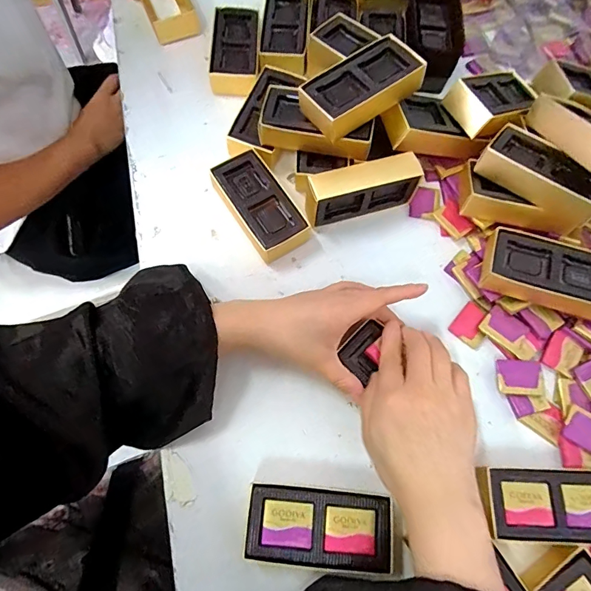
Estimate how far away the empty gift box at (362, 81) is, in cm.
41.5
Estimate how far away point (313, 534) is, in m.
0.325
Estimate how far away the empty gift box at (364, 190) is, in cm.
44.2
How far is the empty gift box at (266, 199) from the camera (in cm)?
44.1
